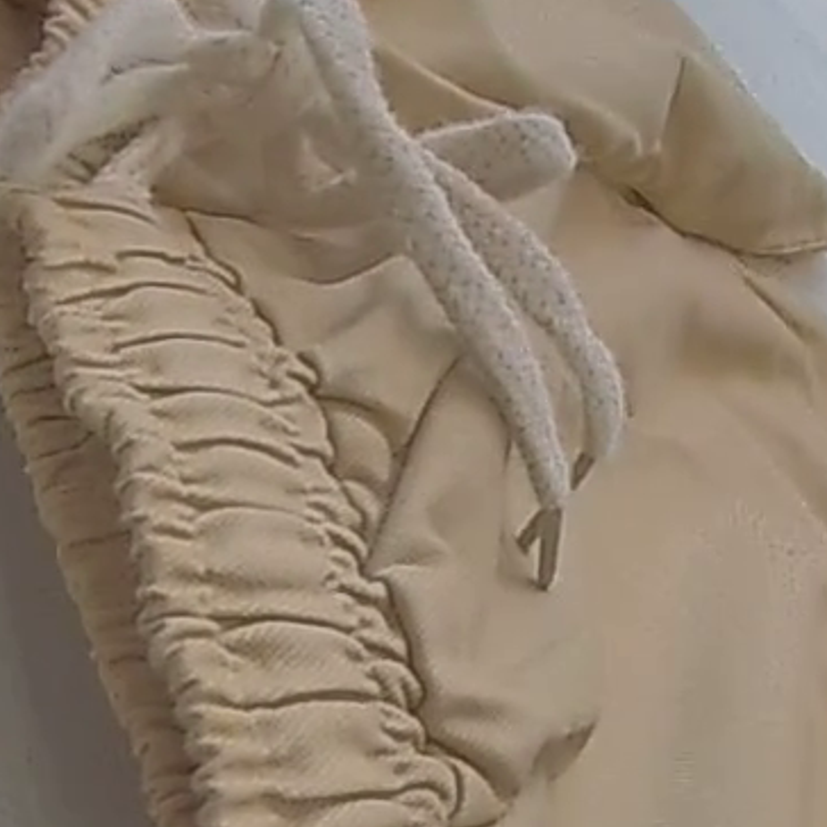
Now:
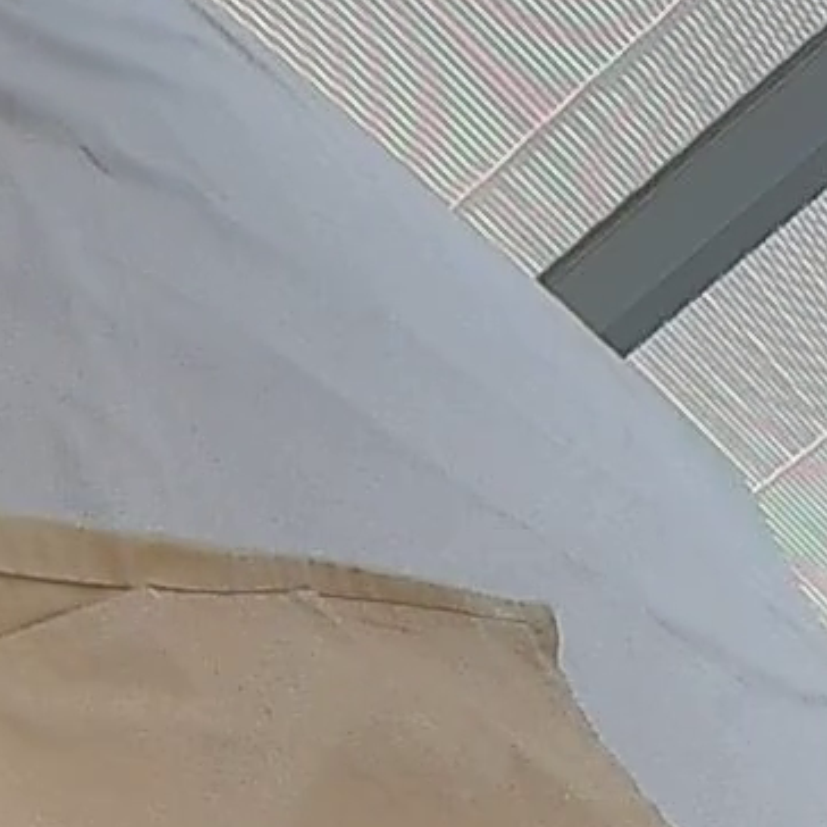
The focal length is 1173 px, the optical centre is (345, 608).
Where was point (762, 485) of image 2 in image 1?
out of view
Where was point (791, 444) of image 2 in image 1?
out of view
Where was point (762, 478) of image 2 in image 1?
out of view
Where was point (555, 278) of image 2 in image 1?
out of view
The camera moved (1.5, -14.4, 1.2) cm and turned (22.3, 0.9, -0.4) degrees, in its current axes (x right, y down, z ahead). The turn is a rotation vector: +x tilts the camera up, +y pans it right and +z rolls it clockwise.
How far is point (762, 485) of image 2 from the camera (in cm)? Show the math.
Match in image 1: out of view, so can't triangulate
Depth ≈ 179.9 cm
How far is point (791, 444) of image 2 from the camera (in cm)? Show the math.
Match in image 1: out of view, so can't triangulate
Depth ≈ 175.3 cm
